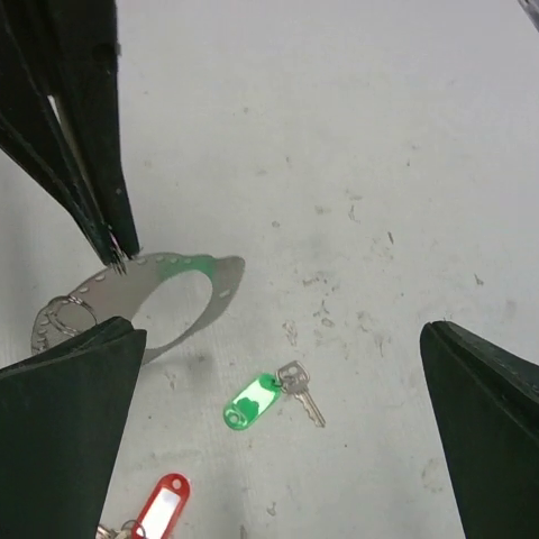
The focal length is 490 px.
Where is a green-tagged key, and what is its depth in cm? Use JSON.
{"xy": [258, 395], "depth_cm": 36.2}
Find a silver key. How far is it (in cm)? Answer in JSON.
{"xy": [291, 375], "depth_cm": 37.5}
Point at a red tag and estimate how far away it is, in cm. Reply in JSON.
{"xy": [162, 510], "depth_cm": 31.2}
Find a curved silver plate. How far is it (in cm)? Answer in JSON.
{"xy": [109, 297], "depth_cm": 21.3}
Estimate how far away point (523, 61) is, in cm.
64.4
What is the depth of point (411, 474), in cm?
36.0
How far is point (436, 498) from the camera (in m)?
0.357
